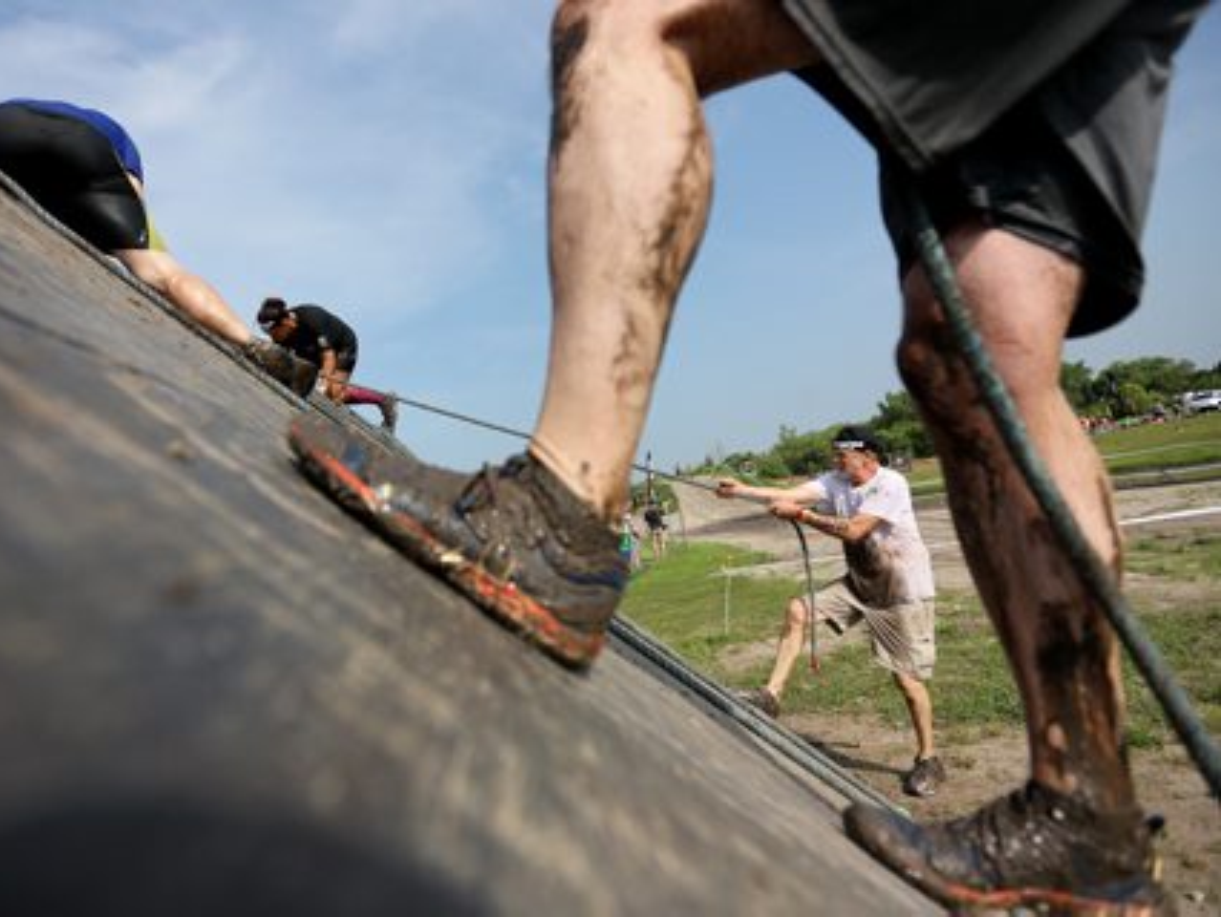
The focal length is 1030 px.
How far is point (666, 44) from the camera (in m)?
1.021
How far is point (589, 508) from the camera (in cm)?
96.2
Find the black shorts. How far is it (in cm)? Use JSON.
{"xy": [64, 173], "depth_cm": 260.5}
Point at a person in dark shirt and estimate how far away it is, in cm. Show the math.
Position in the image: (322, 351)
Endpoints: (267, 299), (394, 419)
Span in the image = √((394 - 267)² + (419 - 299)²) = 175 px
True span ≈ 82.3 cm
Depth = focal length · true span / span in the image = 1030 · 82.3 / 175 = 484.4 cm
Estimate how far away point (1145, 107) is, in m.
1.041
